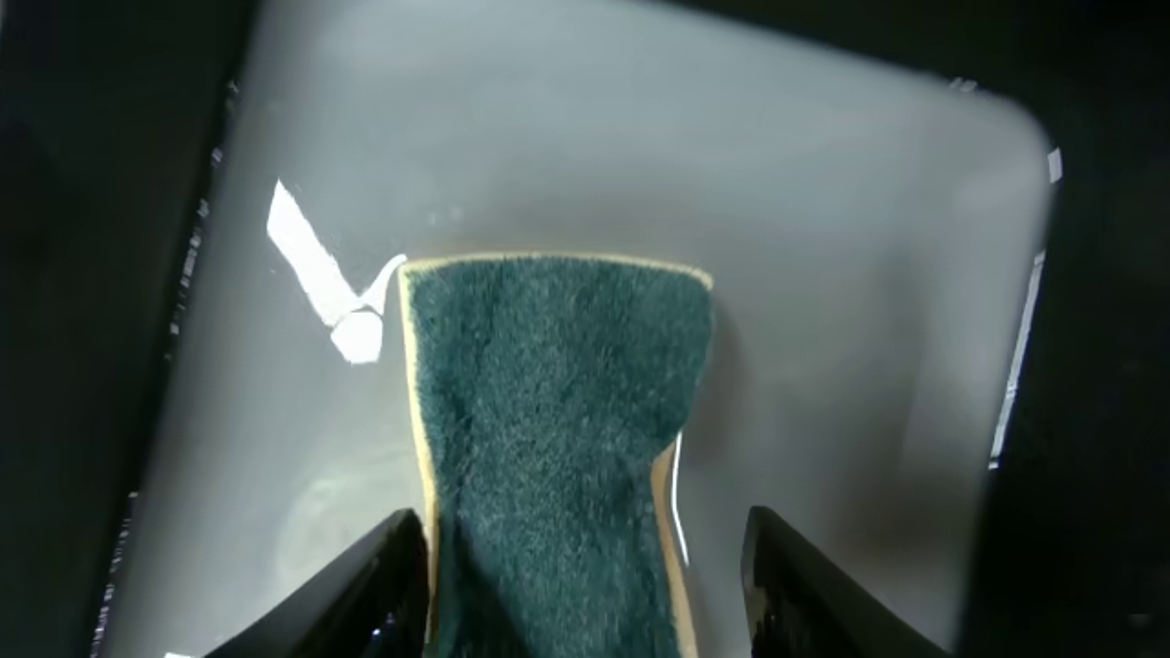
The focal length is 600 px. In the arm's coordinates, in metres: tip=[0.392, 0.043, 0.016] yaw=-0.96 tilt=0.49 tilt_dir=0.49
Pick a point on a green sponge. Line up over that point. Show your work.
Green sponge: pixel (547, 395)
Spot straight below the gripper: (580, 540)
Offset right in the picture ≈ -0.005 m
Offset up in the picture ≈ 0.024 m
Picture right, in the arm's axes = (cos(yaw), sin(yaw)) = (cos(-0.96), sin(-0.96)) = (0.574, -0.819)
Picture up, in the arm's axes = (-sin(yaw), cos(yaw)) = (0.819, 0.574)
Move = offset right × picture right + offset up × picture up = -0.005 × (0.574, -0.819) + 0.024 × (0.819, 0.574) = (0.017, 0.018) m
Target = tip + move = (0.392, 0.043) + (0.017, 0.018) = (0.409, 0.061) m
Length of the move = √(0.017² + 0.018²) = 0.025 m
Already lined up (within 0.02 m)? 0.025 ≥ 0.02, so no
